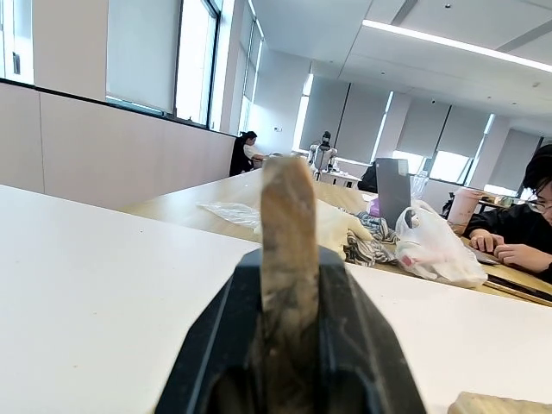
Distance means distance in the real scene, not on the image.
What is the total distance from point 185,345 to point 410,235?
22.27 inches

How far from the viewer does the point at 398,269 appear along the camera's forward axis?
51.9 cm

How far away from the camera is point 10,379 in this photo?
155mm

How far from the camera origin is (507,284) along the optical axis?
53.8cm

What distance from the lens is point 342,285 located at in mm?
63

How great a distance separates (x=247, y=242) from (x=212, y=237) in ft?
0.181

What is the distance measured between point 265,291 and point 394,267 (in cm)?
51.4

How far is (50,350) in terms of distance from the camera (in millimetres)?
181

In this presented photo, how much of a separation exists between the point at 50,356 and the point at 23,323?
0.148ft

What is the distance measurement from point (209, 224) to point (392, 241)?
41.3cm

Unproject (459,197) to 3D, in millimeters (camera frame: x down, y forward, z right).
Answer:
(-112, 976, 652)

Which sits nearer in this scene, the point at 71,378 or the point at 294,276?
the point at 294,276

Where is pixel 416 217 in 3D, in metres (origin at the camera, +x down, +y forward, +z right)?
(-0.020, 0.558, 0.281)

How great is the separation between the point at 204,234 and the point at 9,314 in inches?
9.50

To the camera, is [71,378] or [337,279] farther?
[71,378]

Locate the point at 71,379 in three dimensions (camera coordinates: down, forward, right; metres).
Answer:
(0.097, 0.166, -0.136)

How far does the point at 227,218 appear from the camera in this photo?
546 millimetres

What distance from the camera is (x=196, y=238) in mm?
398

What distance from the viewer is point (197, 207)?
57.0cm

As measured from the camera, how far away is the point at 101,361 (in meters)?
0.182
